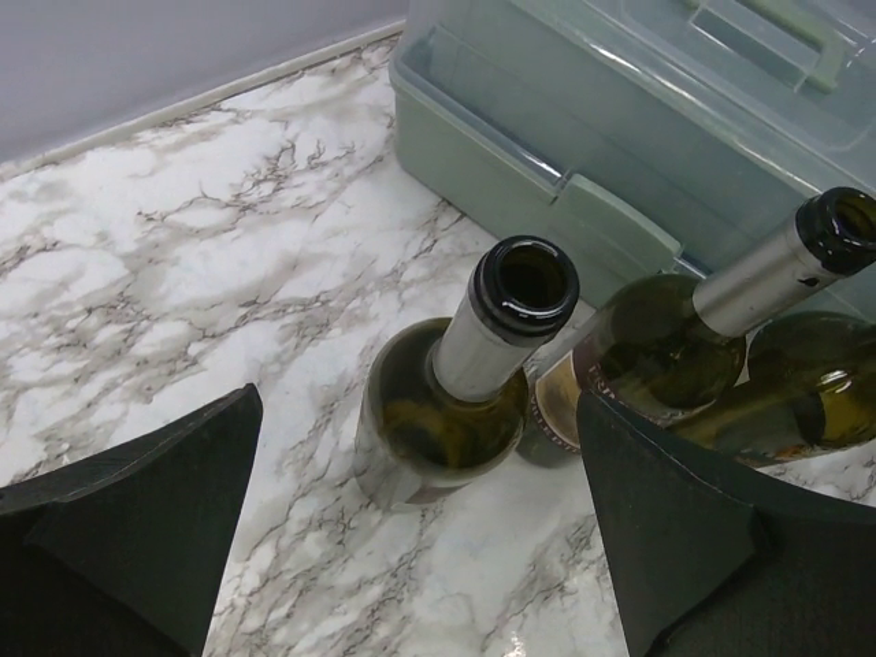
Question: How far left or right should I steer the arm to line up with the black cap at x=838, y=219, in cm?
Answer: right by 14 centimeters

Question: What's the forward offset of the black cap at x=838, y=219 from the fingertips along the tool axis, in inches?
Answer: about 2 inches

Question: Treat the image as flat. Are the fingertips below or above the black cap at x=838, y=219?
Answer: below

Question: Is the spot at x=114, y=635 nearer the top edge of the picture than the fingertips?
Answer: no

